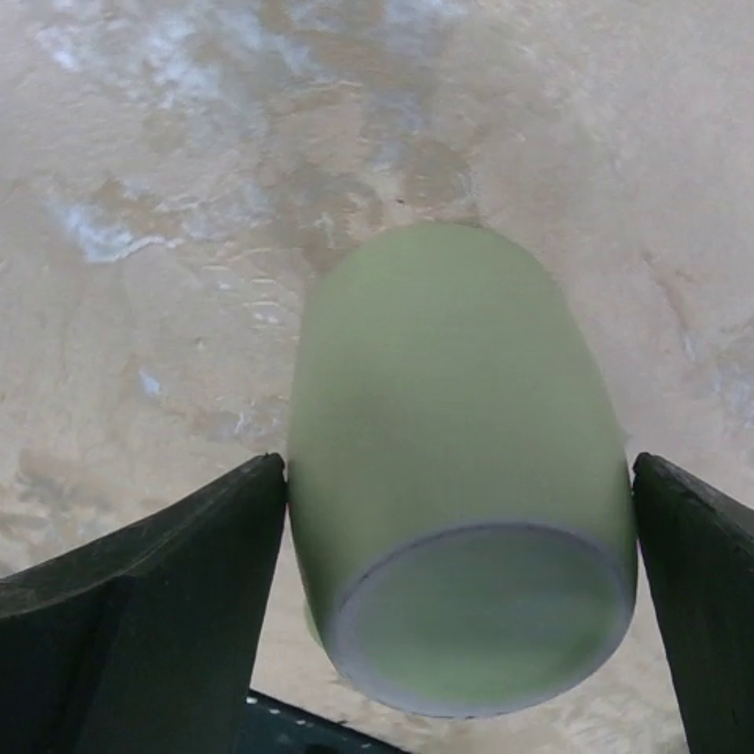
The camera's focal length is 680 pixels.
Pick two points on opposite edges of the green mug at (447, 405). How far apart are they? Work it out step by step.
Actual size ≈ 11.0 cm
Endpoints: (425, 225), (486, 715)
Apparent size = √((486 - 425)² + (715 - 225)²) = 494 px
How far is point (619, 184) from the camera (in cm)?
18.6
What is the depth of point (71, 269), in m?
0.181
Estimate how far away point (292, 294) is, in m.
0.193
